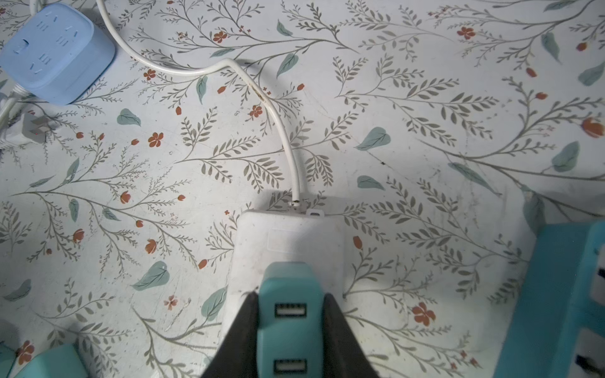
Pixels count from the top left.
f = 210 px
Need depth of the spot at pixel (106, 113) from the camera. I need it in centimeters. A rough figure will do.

24 cm

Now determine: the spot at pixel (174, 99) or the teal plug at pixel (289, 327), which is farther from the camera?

The spot at pixel (174, 99)

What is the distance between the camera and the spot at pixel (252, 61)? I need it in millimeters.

232 mm

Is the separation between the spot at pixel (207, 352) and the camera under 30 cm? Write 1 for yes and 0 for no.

1

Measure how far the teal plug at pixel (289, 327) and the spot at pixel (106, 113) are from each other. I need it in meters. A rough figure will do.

0.29 m

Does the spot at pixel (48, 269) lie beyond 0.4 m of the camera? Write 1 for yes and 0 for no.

0

